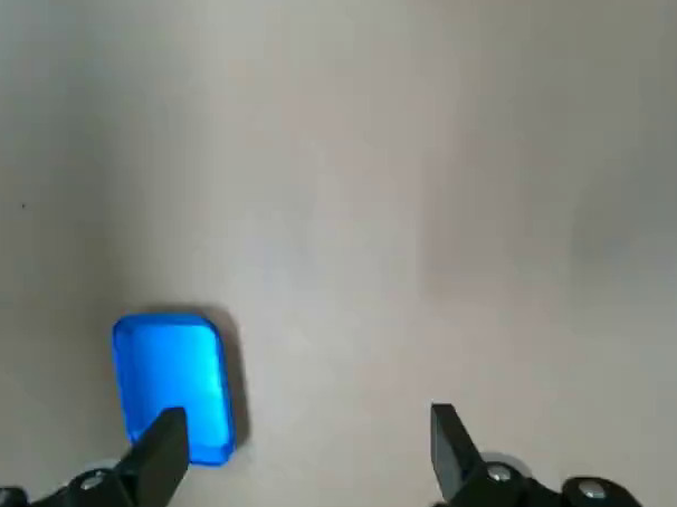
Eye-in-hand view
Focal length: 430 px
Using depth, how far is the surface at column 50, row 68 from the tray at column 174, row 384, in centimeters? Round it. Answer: Approximately 24 cm
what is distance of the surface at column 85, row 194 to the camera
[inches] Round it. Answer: Approximately 12 in
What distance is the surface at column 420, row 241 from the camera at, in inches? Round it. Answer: Approximately 10 in
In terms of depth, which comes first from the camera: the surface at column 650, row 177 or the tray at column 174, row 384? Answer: The surface at column 650, row 177
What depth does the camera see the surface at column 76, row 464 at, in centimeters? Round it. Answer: Approximately 35 cm
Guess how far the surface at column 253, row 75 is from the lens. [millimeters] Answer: Approximately 259 mm
